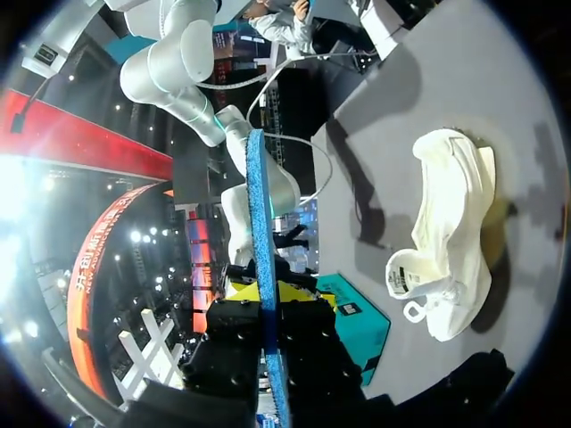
The z-distance from the camera to the spot at pixel 293,71 is 2.2 m.
The z-distance from the camera to the spot at pixel 176,272 is 6.1 m.
The z-distance from the camera to the spot at pixel 331,194 is 0.7 m.
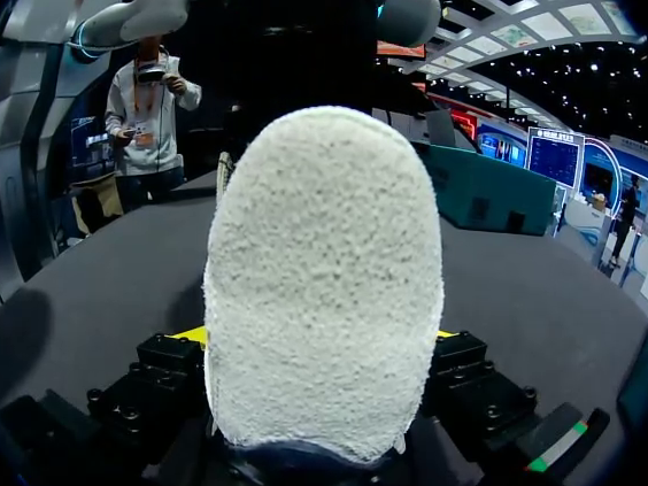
The z-distance from the camera to the spot at pixel 195,270 is 0.2 m.
The z-distance from the camera to the spot at pixel 180,125 is 2.1 m.
The z-distance from the camera to the spot at pixel 488,93 is 5.1 m.
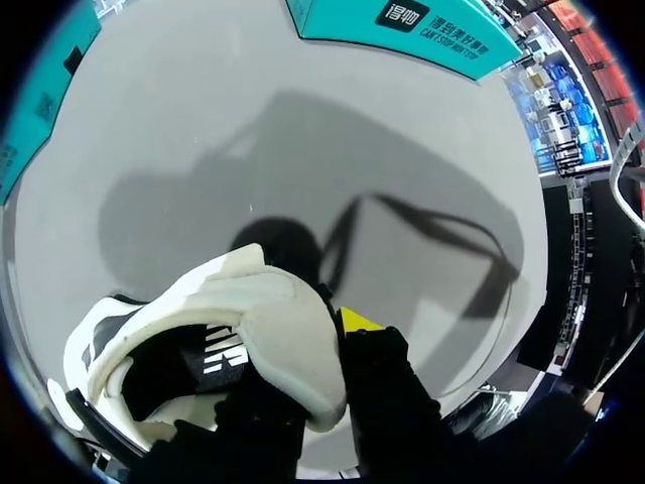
The z-distance from the camera to the spot at pixel 393,56 is 0.2 m.
The z-distance from the camera to the spot at pixel 456,290 is 0.2 m.
The z-distance from the camera to the spot at pixel 436,94 is 0.2 m.
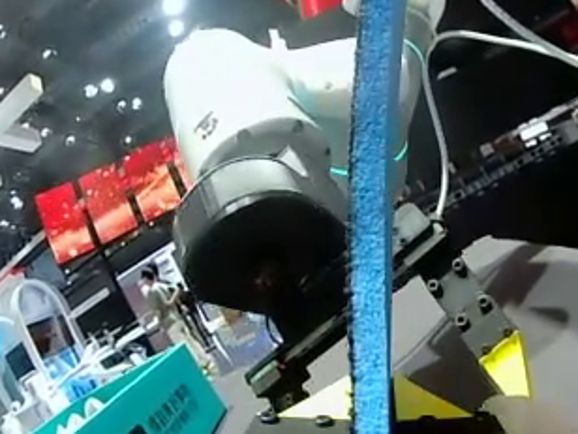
The z-distance from the camera to the spot at pixel 543,188 is 2.0 m.
The z-distance from the camera to the spot at pixel 70,170 is 6.2 m.
The z-distance from the camera to the spot at pixel 68,346 is 5.3 m.
